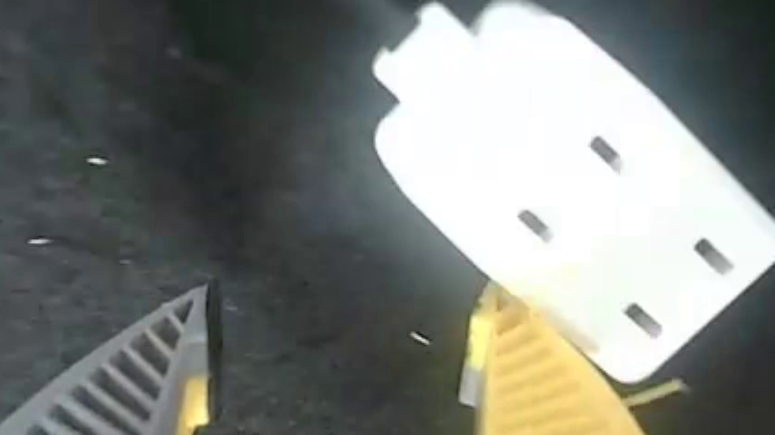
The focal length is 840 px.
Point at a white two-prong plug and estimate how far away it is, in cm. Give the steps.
Position in the image: (536, 152)
Edge pixels: (472, 261), (644, 89)
Apparent size = √((644 - 472)² + (261 - 89)²) = 243 px
Real size ≈ 3.3 cm
Distance = focal length × real size / apparent size = 840 × 3.3 / 243 = 11.4 cm
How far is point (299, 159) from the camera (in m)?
0.126
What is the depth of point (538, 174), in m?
0.114
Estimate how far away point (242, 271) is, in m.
0.136
